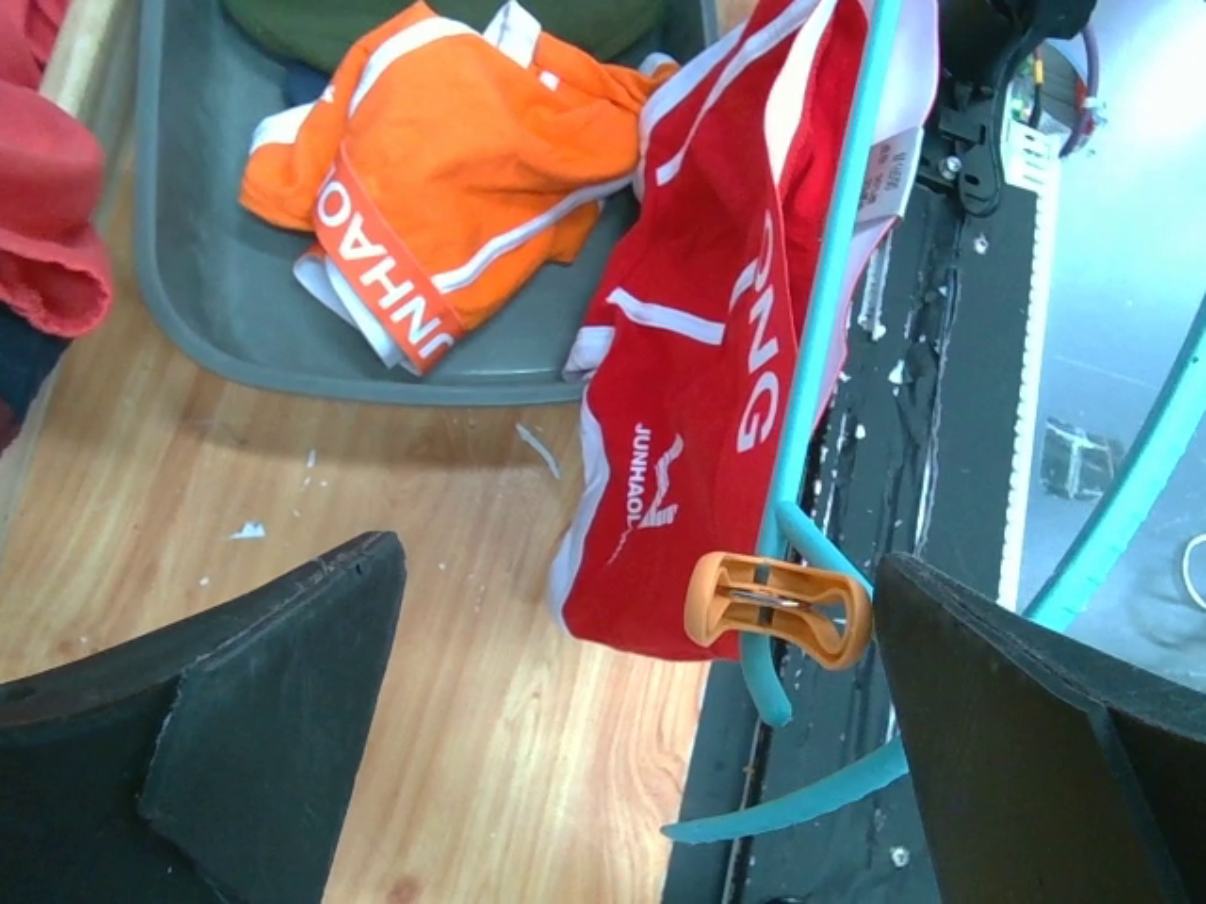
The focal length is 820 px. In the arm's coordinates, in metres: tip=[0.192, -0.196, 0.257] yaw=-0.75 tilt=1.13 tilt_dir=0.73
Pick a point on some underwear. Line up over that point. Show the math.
Underwear: at (455, 159)
Spot straight below the gripper: (531, 623)
Gap right in the image ≈ -0.050 m
Gap up in the image ≈ 0.190 m
Image right, in the arm's axes = (cos(yaw), sin(yaw)) = (cos(-0.75), sin(-0.75)) = (0.732, -0.682)
Image up, in the arm's axes = (-sin(yaw), cos(yaw)) = (0.682, 0.732)
Move = gap right × image right + gap up × image up = -0.050 × (0.732, -0.682) + 0.190 × (0.682, 0.732) = (0.093, 0.173) m
New position = tip + move = (0.192, -0.196) + (0.093, 0.173) = (0.285, -0.023) m
Distance to move = √(0.093² + 0.173²) = 0.196 m
Lined up before moving (within 0.02 m)? 0.196 ≥ 0.02, so no
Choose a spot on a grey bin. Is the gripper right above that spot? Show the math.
Grey bin: at (238, 315)
Spot straight below the gripper: (531, 623)
Gap right in the image ≈ -0.145 m
Gap up in the image ≈ 0.135 m
Image right, in the arm's axes = (cos(yaw), sin(yaw)) = (cos(-0.75), sin(-0.75)) = (0.732, -0.682)
Image up, in the arm's axes = (-sin(yaw), cos(yaw)) = (0.682, 0.732)
Move = gap right × image right + gap up × image up = -0.145 × (0.732, -0.682) + 0.135 × (0.682, 0.732) = (-0.014, 0.198) m
New position = tip + move = (0.192, -0.196) + (-0.014, 0.198) = (0.178, 0.002) m
Distance to move = √((-0.014)² + 0.198²) = 0.198 m
Lined up (within 0.02 m)? 0.198 ≥ 0.02, so no
